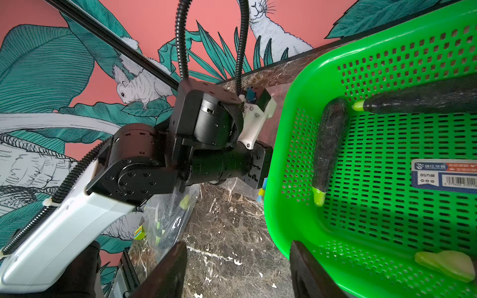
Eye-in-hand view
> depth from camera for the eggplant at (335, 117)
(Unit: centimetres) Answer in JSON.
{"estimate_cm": 26.0}
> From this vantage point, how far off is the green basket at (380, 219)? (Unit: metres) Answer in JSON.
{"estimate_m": 0.216}
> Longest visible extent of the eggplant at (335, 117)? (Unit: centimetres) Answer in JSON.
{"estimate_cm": 15.4}
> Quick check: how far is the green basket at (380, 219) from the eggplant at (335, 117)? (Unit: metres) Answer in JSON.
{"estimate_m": 0.143}
